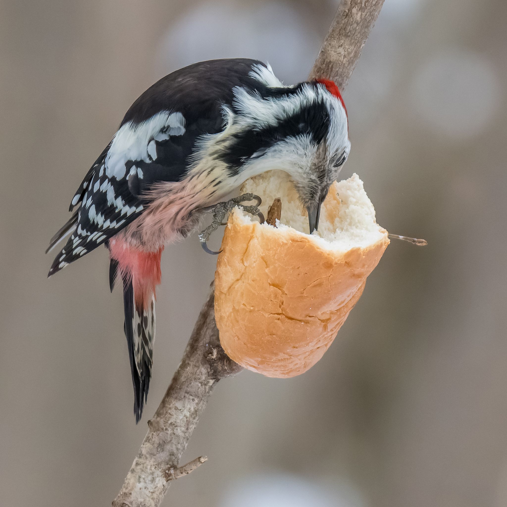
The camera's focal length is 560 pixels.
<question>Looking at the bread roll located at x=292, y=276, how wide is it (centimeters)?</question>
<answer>approx. 5.9 cm</answer>
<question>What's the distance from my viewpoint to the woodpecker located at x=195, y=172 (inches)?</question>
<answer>approx. 9.0 in</answer>
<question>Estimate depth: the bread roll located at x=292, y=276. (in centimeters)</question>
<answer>approx. 22.0 cm</answer>
